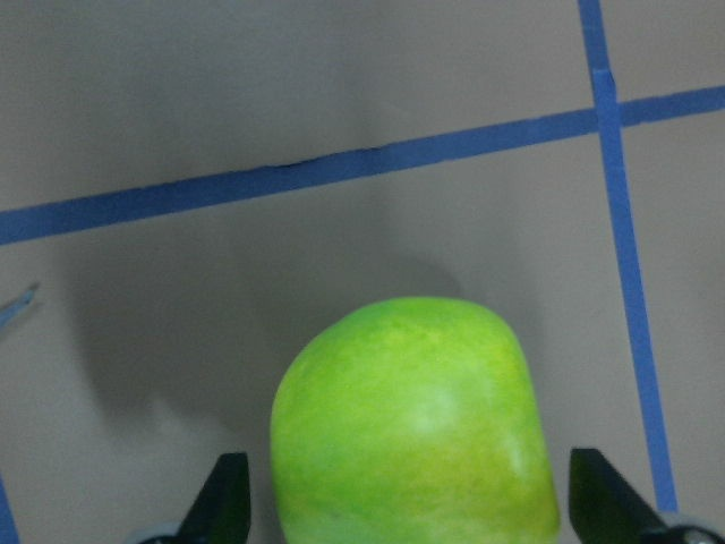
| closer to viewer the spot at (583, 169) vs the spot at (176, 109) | spot at (176, 109) |
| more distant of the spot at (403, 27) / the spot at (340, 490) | spot at (403, 27) |
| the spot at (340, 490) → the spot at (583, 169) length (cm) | 15.0 |
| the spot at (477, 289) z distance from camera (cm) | 19.6 |
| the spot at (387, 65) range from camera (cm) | 18.5 |
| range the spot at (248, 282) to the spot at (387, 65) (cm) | 9.0 |
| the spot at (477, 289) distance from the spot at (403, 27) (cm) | 9.8 |
